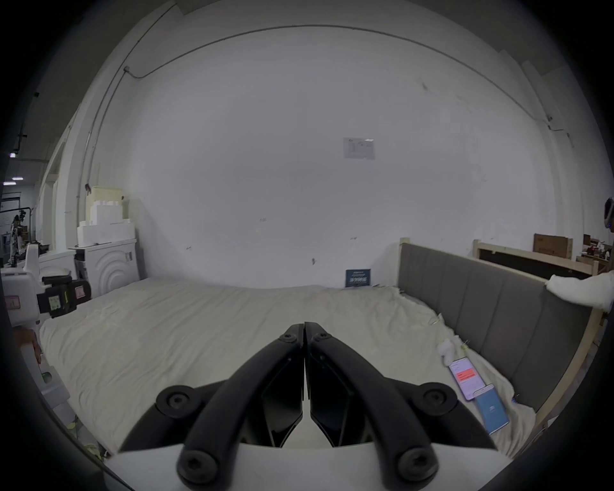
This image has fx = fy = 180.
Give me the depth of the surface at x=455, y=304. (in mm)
515 millimeters.

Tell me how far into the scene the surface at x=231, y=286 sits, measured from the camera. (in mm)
1257 millimeters.

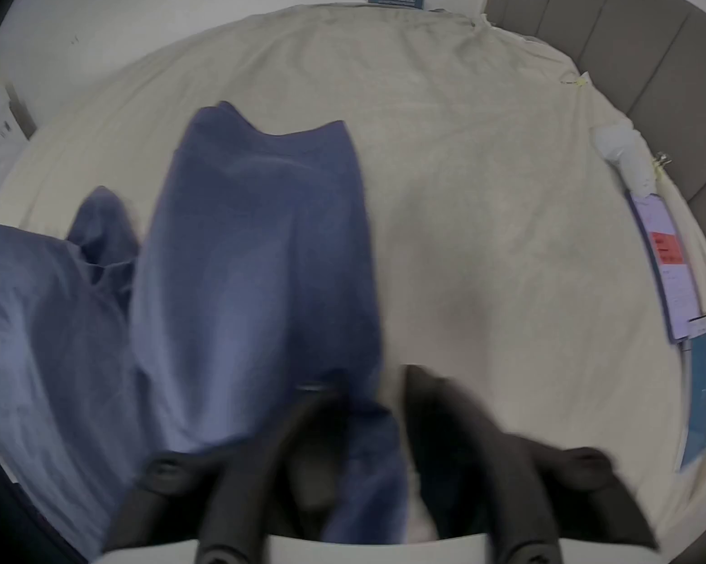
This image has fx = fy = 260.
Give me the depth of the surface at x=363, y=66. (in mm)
224 millimeters.

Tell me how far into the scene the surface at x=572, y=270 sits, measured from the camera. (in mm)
136 millimeters.

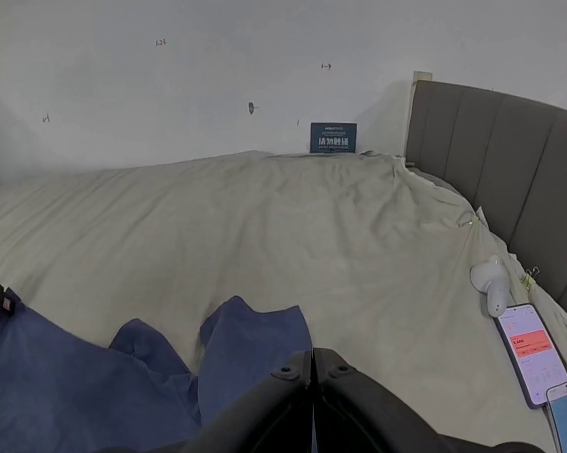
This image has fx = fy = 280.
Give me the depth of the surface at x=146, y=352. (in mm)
310 millimeters.

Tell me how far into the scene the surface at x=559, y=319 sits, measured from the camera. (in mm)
258 millimeters.

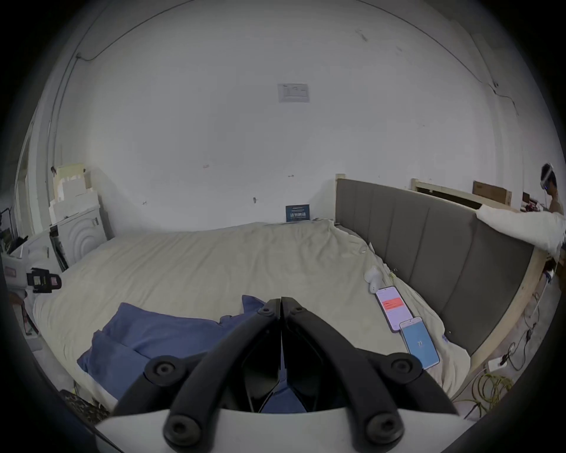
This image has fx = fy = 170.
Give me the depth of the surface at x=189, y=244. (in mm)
967 millimeters.

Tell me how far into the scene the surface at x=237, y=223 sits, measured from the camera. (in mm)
1270 millimeters.

